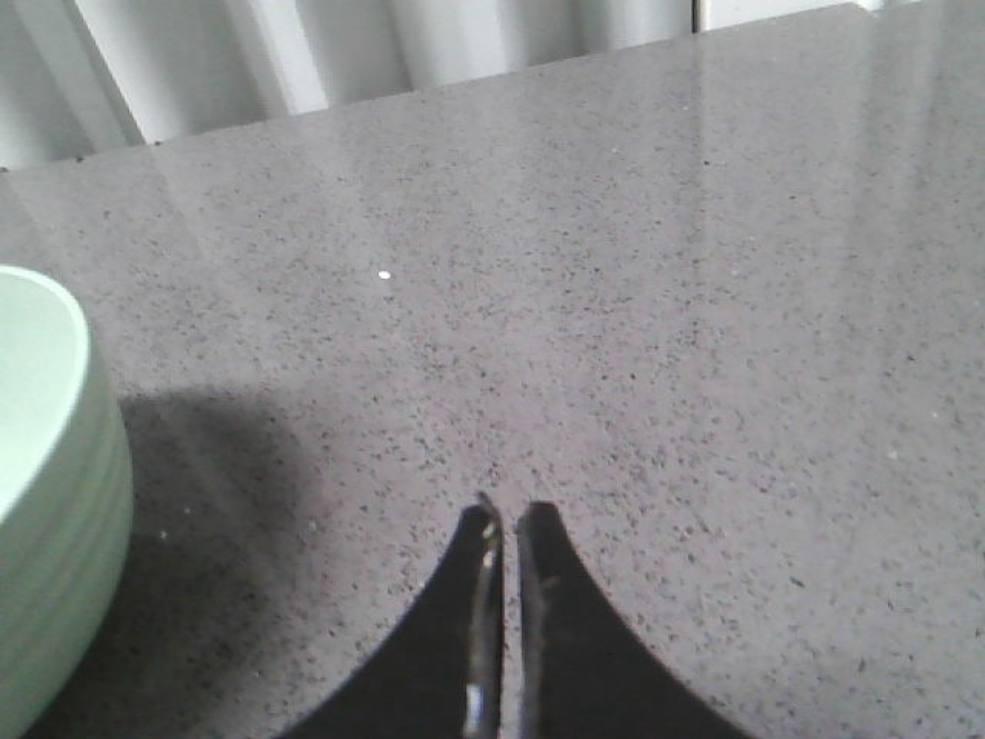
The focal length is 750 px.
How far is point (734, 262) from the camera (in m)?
0.353
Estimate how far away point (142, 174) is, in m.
0.555
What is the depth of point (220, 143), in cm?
57.5
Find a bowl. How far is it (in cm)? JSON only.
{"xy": [66, 476], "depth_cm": 19.4}
